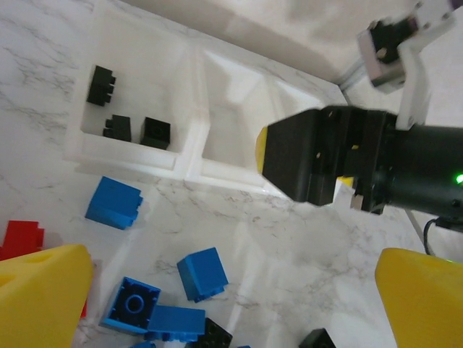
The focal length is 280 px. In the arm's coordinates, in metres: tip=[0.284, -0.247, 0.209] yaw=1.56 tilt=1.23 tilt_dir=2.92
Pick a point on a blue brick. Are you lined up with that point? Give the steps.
Blue brick: at (129, 311)
Where the gripper would land if it went straight down: (118, 326)
Error right in the picture ≈ 0.004 m
Error up in the picture ≈ 0.011 m
Picture right, in the arm's axes = (cos(yaw), sin(yaw)) = (cos(1.56), sin(1.56)) = (0.011, 1.000)
Picture up, in the arm's axes = (-sin(yaw), cos(yaw)) = (-1.000, 0.011)
Move = error right · picture right + error up · picture up = 0.004 · (0.011, 1.000) + 0.011 · (-1.000, 0.011) = (-0.011, 0.004) m
Goal = tip + move = (0.284, -0.247) + (-0.011, 0.004) = (0.273, -0.243) m
Length of the move = √((-0.011)² + 0.004²) = 0.012 m
Lined up (within 0.02 m)? 0.012 < 0.02, so yes
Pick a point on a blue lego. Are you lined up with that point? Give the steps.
Blue lego: at (116, 201)
Where the gripper would land if it went straight down: (118, 326)
Error right in the picture ≈ -0.026 m
Error up in the picture ≈ 0.101 m
Picture right, in the arm's axes = (cos(yaw), sin(yaw)) = (cos(1.56), sin(1.56)) = (0.011, 1.000)
Picture up, in the arm's axes = (-sin(yaw), cos(yaw)) = (-1.000, 0.011)
Move = error right · picture right + error up · picture up = -0.026 · (0.011, 1.000) + 0.101 · (-1.000, 0.011) = (-0.101, -0.025) m
Goal = tip + move = (0.284, -0.247) + (-0.101, -0.025) = (0.183, -0.272) m
Length of the move = √((-0.101)² + (-0.025)²) = 0.104 m
Lined up (within 0.02 m)? 0.104 ≥ 0.02, so no
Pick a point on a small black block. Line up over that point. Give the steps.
Small black block: at (155, 130)
Where the gripper would land if it went straight down: (118, 326)
Error right in the picture ≈ -0.008 m (as if seen from straight overhead; perspective puts the point's pixel right of the landing spot)
Error up in the picture ≈ 0.208 m
Picture right, in the arm's axes = (cos(yaw), sin(yaw)) = (cos(1.56), sin(1.56)) = (0.011, 1.000)
Picture up, in the arm's axes = (-sin(yaw), cos(yaw)) = (-1.000, 0.011)
Move = error right · picture right + error up · picture up = -0.008 · (0.011, 1.000) + 0.208 · (-1.000, 0.011) = (-0.208, -0.006) m
Goal = tip + move = (0.284, -0.247) + (-0.208, -0.006) = (0.076, -0.253) m
Length of the move = √((-0.208)² + (-0.006)²) = 0.208 m
Lined up before the move (within 0.02 m)? 0.208 ≥ 0.02, so no
